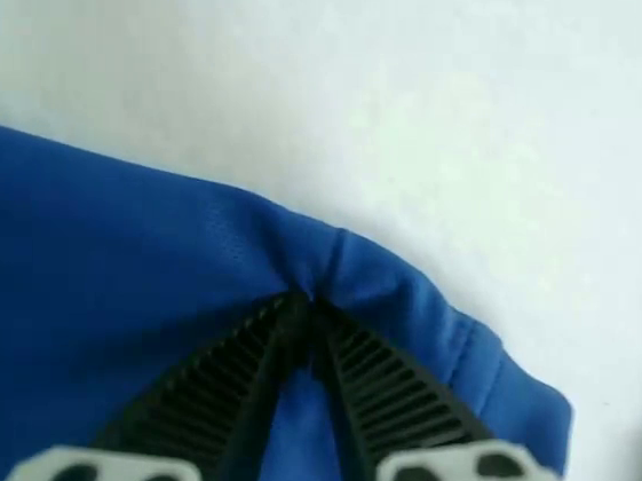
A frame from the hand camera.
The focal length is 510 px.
Q: Based on this photo, what's the distance between the blue shirt at [107, 271] and the spot at pixel [419, 249] (m)? A rough figure will do. Number only.
A: 0.07
Q: Compute the depth of the blue shirt at [107, 271] in camera coordinates. (Unit: m) A rough figure will do. Number only.
A: 0.12
Q: Let me know the depth of the spot at pixel [419, 249]. (Unit: m) A rough figure will do. Number only.
A: 0.13
Q: If I'm looking through this camera, how far away is the spot at pixel [456, 34] (m)? A rough figure will do. Number only.
A: 0.12
